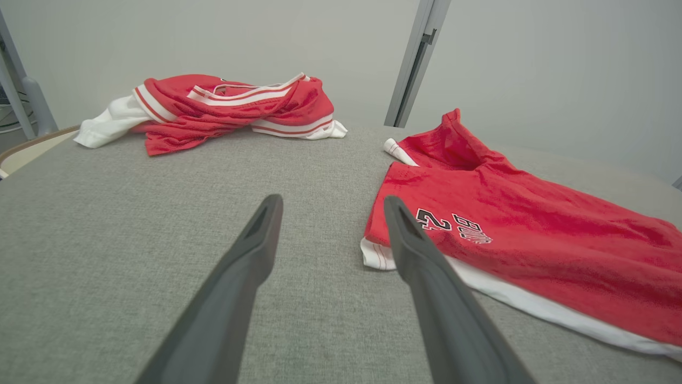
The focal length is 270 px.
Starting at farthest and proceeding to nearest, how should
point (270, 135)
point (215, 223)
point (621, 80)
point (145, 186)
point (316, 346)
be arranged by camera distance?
point (621, 80) > point (270, 135) > point (145, 186) > point (215, 223) > point (316, 346)

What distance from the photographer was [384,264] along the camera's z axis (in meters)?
0.198

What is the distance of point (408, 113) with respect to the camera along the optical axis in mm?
733

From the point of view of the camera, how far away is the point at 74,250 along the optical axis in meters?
0.178

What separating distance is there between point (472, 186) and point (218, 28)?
661mm

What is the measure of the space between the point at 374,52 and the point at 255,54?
294mm

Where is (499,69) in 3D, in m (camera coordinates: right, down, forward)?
(0.405, -0.313, 0.648)

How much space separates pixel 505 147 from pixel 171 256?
0.503 metres

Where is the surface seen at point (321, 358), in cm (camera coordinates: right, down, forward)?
(-1.1, 9.8, 15.4)

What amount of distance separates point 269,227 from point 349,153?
0.254 meters

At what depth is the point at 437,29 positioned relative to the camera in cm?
60.4

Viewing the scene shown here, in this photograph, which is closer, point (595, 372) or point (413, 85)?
point (595, 372)

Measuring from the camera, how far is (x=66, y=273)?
166mm

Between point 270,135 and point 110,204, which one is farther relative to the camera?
point 270,135

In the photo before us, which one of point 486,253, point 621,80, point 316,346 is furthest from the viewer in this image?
point 621,80

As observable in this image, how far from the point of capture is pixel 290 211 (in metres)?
0.233

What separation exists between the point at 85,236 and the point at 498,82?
83.8cm

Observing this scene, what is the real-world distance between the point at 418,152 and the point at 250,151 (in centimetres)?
21.7

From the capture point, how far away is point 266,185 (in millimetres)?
255

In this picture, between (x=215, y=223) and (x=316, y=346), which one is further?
(x=215, y=223)

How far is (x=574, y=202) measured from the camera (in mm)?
271

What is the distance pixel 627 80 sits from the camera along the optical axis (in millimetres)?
640

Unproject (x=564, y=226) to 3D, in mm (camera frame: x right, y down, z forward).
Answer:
(214, 33, 245)
